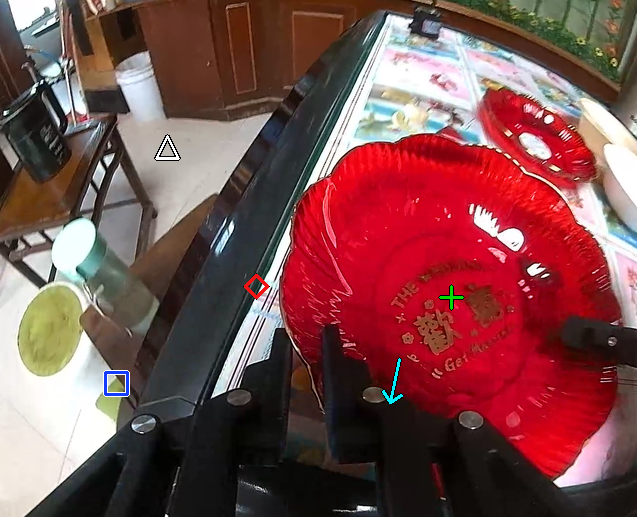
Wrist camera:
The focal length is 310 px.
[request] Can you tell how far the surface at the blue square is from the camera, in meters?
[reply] 0.572 m from the camera.
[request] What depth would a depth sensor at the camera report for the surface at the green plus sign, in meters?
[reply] 0.171 m, roughly.
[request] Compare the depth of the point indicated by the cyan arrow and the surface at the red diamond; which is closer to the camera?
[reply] The point indicated by the cyan arrow, I think.
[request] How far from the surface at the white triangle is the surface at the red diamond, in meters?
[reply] Straight line: 1.519 m.
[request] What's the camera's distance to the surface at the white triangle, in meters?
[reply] Maybe 1.377 m.
